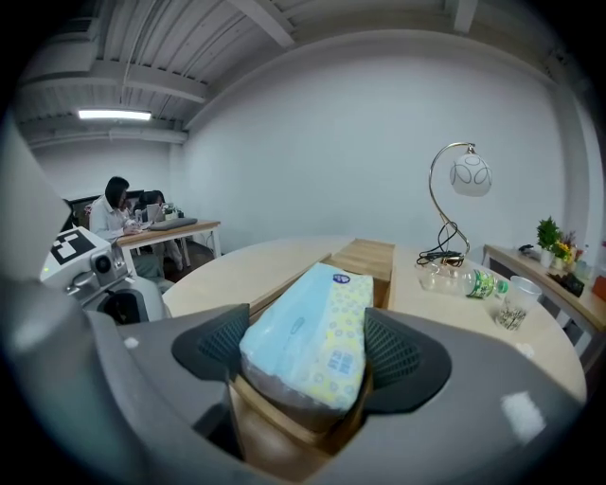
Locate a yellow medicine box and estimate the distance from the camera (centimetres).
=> This image doesn't seem to have a yellow medicine box in it.
Point to a pale blue plastic tissue pack.
=> (312, 322)
Give the pixel coordinates of the long wooden box.
=> (365, 258)
